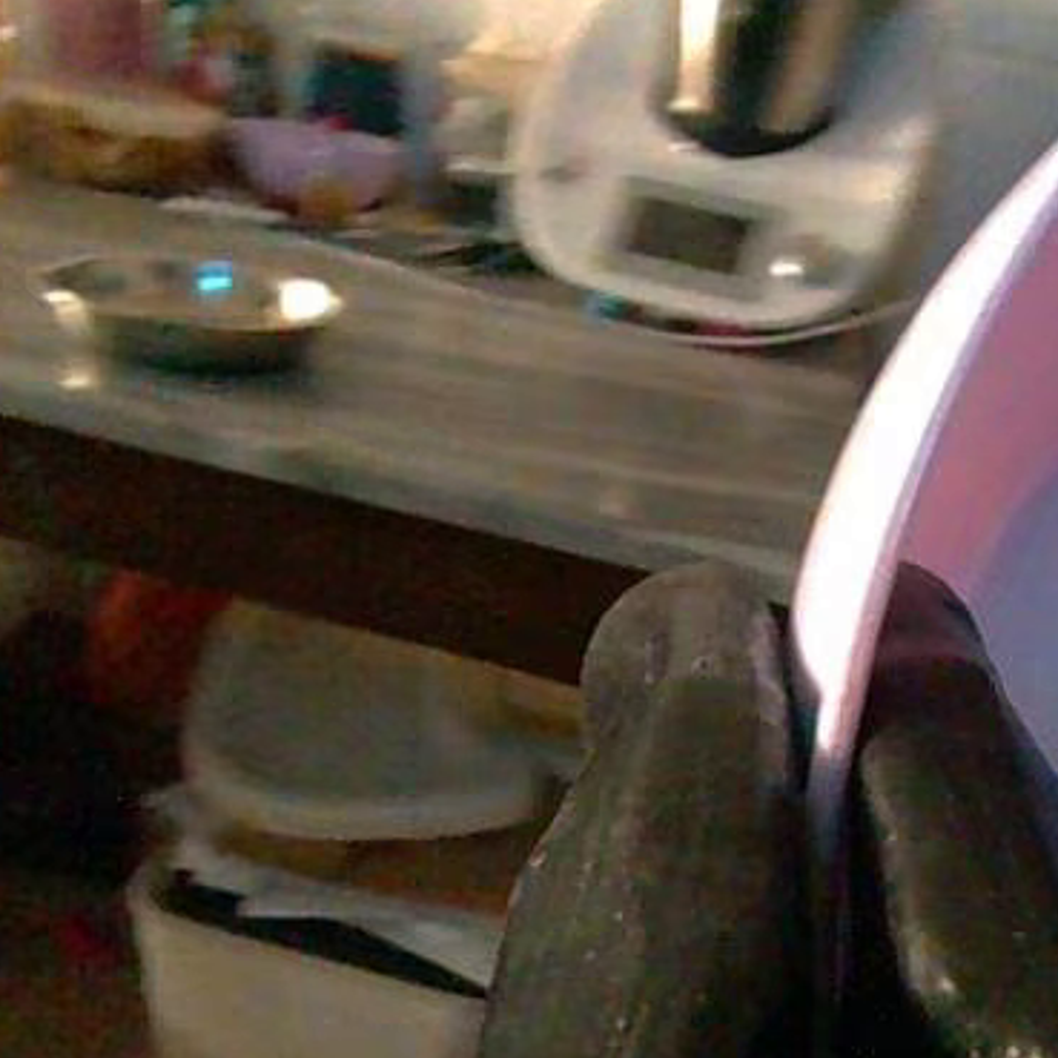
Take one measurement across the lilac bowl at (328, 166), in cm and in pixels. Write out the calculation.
Actual span ≈ 13.0 cm
Edges: (236, 160), (399, 172)
Span in pixels = √((399 − 236)² + (172 − 160)²) = 163 px
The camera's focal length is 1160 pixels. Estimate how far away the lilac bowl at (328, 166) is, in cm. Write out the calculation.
Depth = focal length × actual span ÷ span in pixels = 1160 × 13.0 ÷ 163 = 92.5 cm
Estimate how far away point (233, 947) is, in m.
0.878
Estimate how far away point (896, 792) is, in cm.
6.5
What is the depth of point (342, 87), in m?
1.067
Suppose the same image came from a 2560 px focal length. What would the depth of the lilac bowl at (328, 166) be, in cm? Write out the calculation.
Depth = focal length × actual span ÷ span in pixels = 2560 × 13.0 ÷ 163 = 204.2 cm
